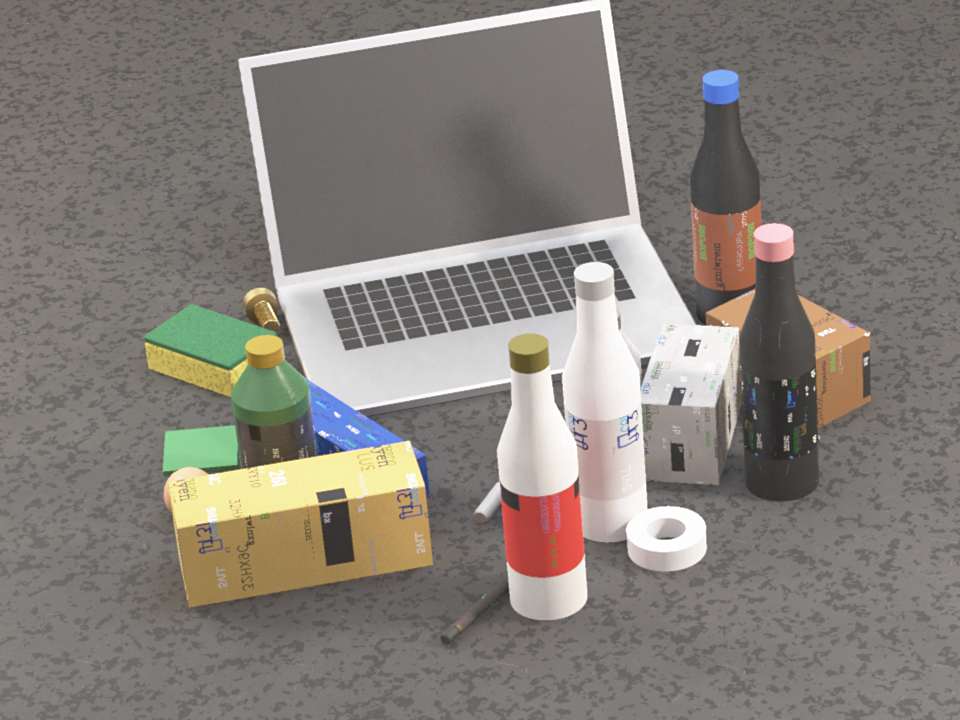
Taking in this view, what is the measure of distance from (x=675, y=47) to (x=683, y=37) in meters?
0.02

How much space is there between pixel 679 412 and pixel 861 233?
1.441 feet

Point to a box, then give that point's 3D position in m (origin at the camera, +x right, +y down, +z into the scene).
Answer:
(690, 403), at (0.169, 0.035, 2.624)

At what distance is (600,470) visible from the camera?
256.5cm

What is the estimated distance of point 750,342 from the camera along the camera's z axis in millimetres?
2567

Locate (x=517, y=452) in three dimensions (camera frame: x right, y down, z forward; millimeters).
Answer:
(28, 69, 2447)

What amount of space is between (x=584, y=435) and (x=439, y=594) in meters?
0.17

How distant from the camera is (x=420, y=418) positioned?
2.78 m

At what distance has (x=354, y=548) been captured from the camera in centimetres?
256.9

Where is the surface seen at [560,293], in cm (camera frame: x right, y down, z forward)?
(7.2, -5.9, 291.5)

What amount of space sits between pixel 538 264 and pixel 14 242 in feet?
1.69

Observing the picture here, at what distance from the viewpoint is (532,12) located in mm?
2967

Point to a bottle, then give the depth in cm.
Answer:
(778, 377), 256.9 cm

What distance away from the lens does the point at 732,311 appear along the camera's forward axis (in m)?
2.76

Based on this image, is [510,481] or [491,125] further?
[491,125]

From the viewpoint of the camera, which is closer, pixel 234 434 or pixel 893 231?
pixel 234 434

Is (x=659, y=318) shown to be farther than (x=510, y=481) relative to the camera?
Yes

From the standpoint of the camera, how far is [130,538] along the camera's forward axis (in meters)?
2.66

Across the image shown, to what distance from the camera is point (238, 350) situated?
283.1cm
